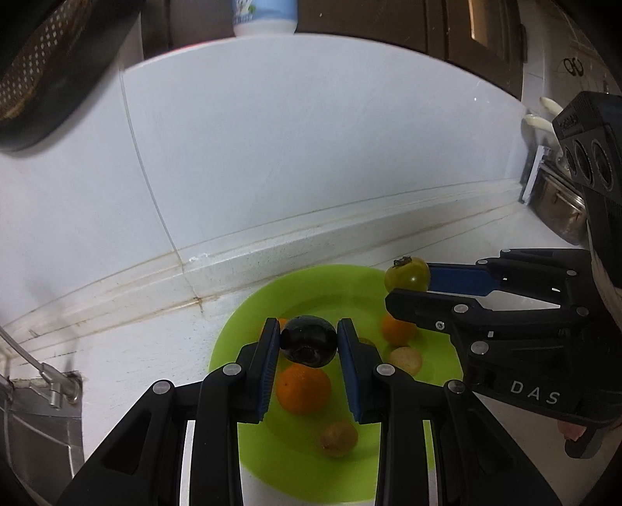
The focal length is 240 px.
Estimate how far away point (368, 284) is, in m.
0.232
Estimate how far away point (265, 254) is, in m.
0.245
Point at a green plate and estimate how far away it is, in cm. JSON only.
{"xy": [279, 450], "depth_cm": 12.8}
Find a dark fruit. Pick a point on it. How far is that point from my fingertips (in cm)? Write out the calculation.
Where the fingertips would meet: pixel (307, 326), depth: about 13.1 cm
Dark fruit: pixel (307, 338), depth: about 11.0 cm
Forward = object depth - fingertip depth = 11.0 - 13.1 = -2.1 cm
Right of the fingertips: about 0.0 cm
Down from the fingertips: about 0.0 cm
Straight-line distance = sqrt(forward^2 + right^2 + down^2) = sqrt((-2.1)^2 + 0.0^2 + 0.0^2) = 2.1 cm
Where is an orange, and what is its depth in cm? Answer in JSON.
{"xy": [396, 331], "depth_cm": 18.1}
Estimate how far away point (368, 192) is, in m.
0.260
